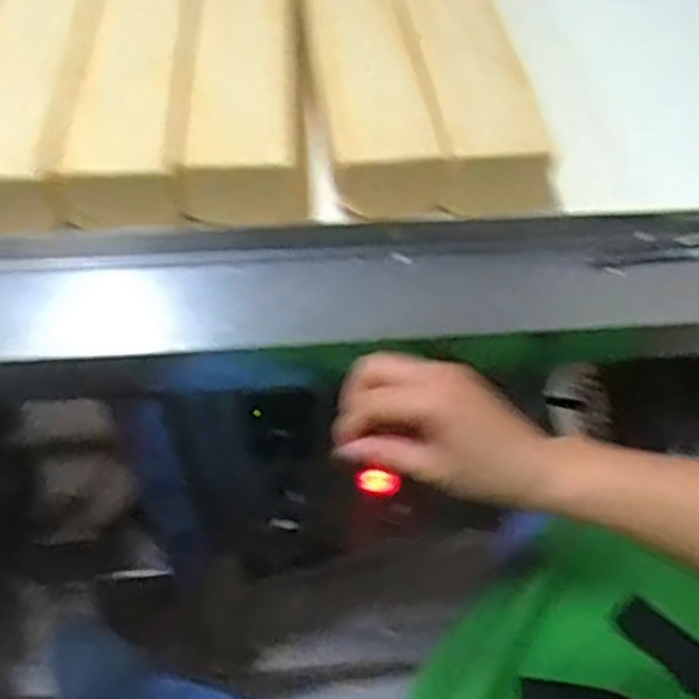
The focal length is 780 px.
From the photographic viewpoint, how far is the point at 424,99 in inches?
21.71

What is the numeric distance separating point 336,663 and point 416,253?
709 millimetres

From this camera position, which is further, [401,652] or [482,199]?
[401,652]

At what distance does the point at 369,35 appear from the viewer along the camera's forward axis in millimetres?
612

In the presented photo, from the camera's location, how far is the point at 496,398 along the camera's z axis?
0.458 meters

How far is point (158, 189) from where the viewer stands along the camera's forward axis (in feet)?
1.690

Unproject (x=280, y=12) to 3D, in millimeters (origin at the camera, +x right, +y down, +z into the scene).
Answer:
(-56, -273, 625)

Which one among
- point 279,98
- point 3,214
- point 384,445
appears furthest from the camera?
point 279,98

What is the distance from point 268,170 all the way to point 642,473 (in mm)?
293

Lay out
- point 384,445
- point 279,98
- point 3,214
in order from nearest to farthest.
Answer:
point 384,445, point 3,214, point 279,98

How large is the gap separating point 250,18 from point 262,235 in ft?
0.709

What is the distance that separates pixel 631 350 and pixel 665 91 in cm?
63.9

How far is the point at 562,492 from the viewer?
43.1 centimetres

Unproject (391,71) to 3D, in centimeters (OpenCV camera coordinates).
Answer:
(3.2, -20.9, 58.0)

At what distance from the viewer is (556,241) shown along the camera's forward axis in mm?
525

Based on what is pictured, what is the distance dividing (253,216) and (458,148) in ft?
0.488

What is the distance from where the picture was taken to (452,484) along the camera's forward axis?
442 millimetres

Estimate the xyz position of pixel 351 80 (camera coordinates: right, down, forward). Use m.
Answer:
(0.002, -0.203, 0.584)

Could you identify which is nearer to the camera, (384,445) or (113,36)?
(384,445)

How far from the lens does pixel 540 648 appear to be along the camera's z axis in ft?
1.956

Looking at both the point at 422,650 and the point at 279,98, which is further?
the point at 422,650

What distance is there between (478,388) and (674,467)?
11.3 centimetres

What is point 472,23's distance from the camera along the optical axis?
613mm
